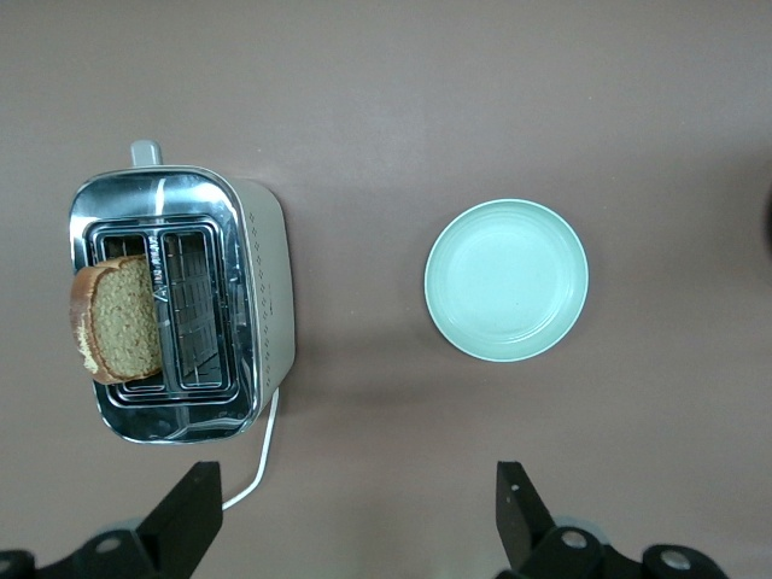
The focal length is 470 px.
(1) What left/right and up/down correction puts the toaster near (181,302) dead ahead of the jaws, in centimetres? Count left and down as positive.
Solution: [18, -3]
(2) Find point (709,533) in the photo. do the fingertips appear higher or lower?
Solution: higher
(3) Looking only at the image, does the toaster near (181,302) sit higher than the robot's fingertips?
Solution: yes
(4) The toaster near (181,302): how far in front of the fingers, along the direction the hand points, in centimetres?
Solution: 26
